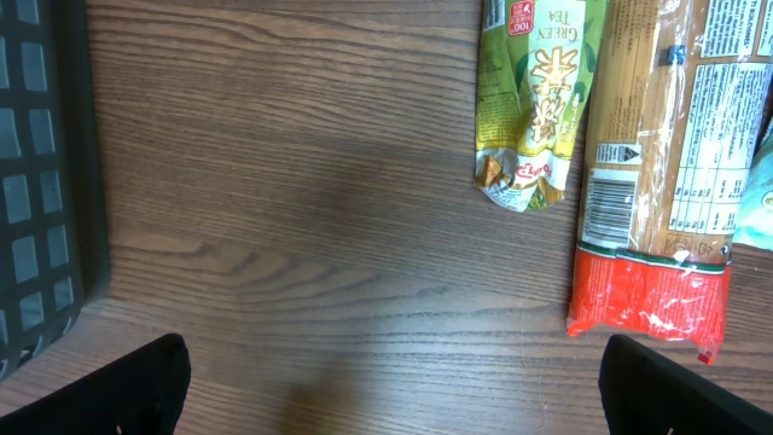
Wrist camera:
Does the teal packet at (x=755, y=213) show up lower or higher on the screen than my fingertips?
In the 2D image, the teal packet at (x=755, y=213) appears higher than the fingertips.
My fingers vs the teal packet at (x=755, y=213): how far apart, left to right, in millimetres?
The lateral move that lines the hand up with the teal packet at (x=755, y=213) is 196 millimetres right.
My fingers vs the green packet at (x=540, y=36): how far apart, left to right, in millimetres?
The lateral move that lines the hand up with the green packet at (x=540, y=36) is 73 millimetres right.
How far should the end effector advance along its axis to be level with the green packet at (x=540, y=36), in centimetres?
The along-axis distance from the fingertips to the green packet at (x=540, y=36) works out to 13.5 centimetres.
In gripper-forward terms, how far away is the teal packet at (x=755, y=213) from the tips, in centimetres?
Moving straight along its axis, the tool tip reaches the level of the teal packet at (x=755, y=213) after 11.7 centimetres.
